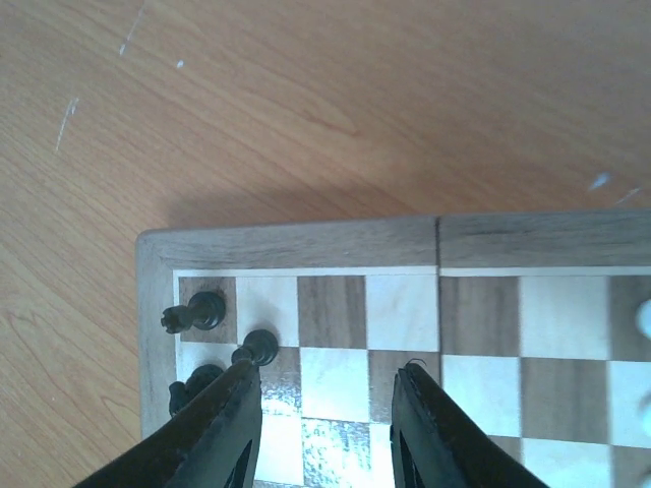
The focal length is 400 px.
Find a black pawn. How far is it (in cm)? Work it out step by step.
Location: (258, 348)
Opposite edges: (242, 345), (278, 350)
Size in the image = sqrt((278 - 242)**2 + (350 - 345)**2) = 36 px
Actual size ~ 1.6 cm
Depth = focal length * actual size / size in the image = 400 * 1.6 / 36 = 17.8 cm
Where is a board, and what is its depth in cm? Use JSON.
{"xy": [523, 329], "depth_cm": 14.9}
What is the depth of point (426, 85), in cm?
18.2
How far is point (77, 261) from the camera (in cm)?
23.3
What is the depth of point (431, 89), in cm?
18.1
